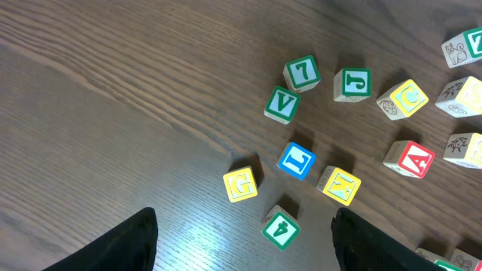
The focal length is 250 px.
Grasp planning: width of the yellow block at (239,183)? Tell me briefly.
3.1 centimetres wide.

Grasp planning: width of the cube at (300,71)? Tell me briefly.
3.4 centimetres wide.

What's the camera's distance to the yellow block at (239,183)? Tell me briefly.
Estimated at 25.5 centimetres.

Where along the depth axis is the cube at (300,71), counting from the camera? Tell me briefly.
Somewhere near 25.8 centimetres.

